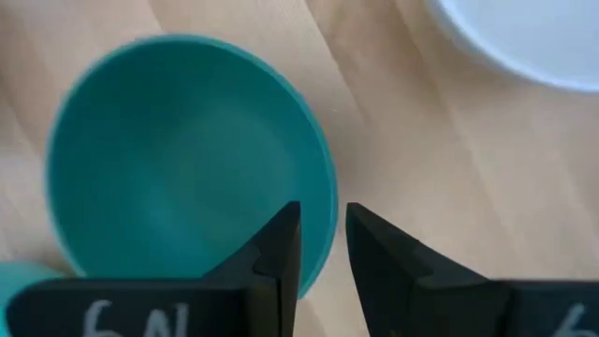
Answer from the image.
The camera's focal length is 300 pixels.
Which one is the hand closer to, the teal bowl near x=188, y=148 or the white bowl near x=533, y=36? Answer in a sentence.
Comparing the teal bowl near x=188, y=148 with the white bowl near x=533, y=36, the fingertips are nearer to the teal bowl.
